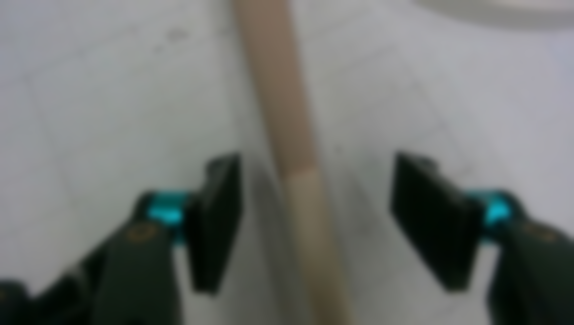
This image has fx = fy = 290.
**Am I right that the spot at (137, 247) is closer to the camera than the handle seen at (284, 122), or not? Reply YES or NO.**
YES

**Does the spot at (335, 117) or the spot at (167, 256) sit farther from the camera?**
The spot at (335, 117)

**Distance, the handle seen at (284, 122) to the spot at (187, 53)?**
5.1 cm

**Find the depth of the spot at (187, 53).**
12.2 cm

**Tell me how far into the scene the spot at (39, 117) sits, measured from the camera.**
11.7 cm

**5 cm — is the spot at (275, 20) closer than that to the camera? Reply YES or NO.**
NO

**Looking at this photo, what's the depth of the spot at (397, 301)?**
10.6 cm

